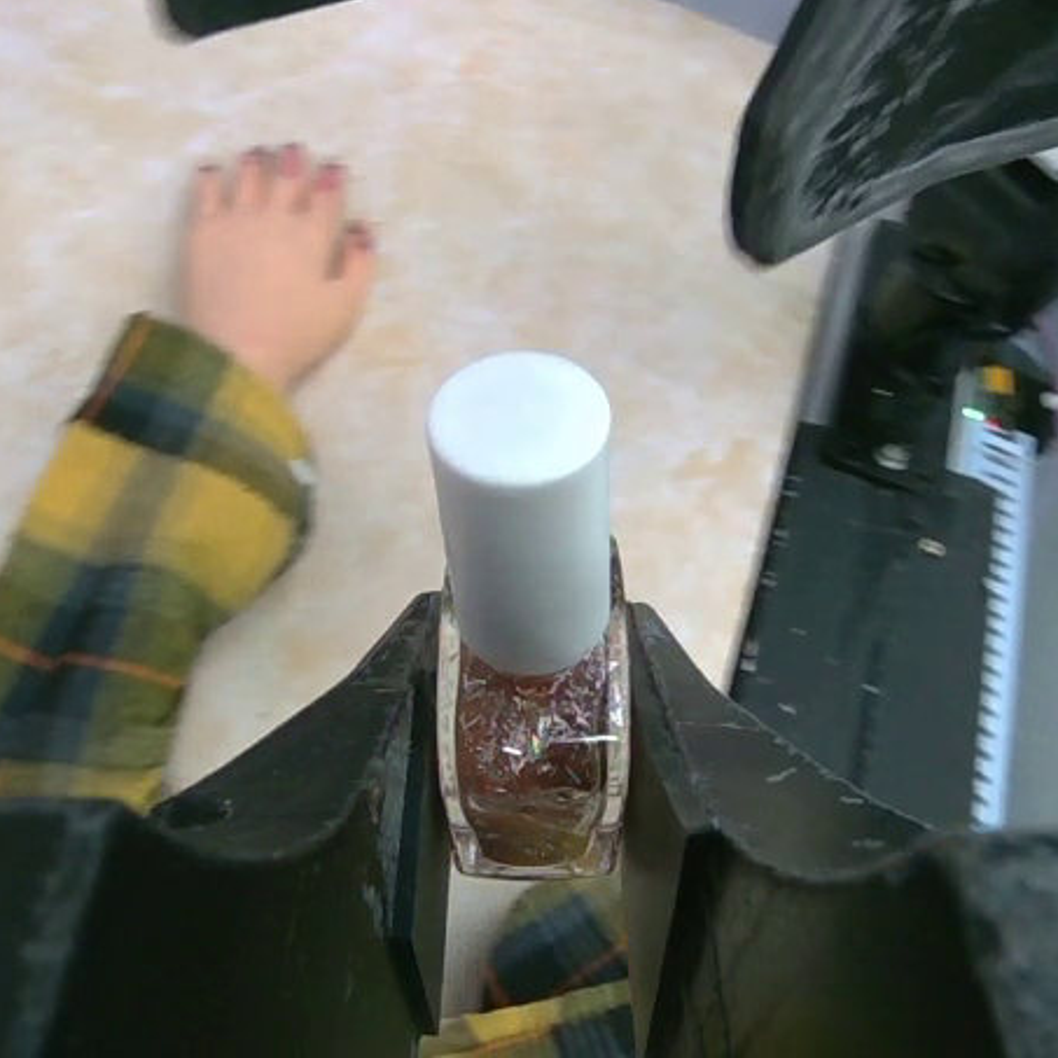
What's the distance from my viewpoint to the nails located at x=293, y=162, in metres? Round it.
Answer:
0.52 m.
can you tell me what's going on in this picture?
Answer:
a black gripper is holding a small glass bottle with a white cap above a beige floor, with a bare foot and plaid pant legs in view.
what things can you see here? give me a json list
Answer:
["nail polish bottle", "black gripper jaws", "bare foot with painted toenails", "plaid fabric", "beige mottled floor", "black and white equipment"]
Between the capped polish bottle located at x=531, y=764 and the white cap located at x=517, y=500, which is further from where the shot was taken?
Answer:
The capped polish bottle.
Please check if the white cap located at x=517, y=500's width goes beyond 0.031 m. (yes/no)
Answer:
No.
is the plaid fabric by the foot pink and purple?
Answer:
no, the plaid is mostly yellow, green and dark blue.
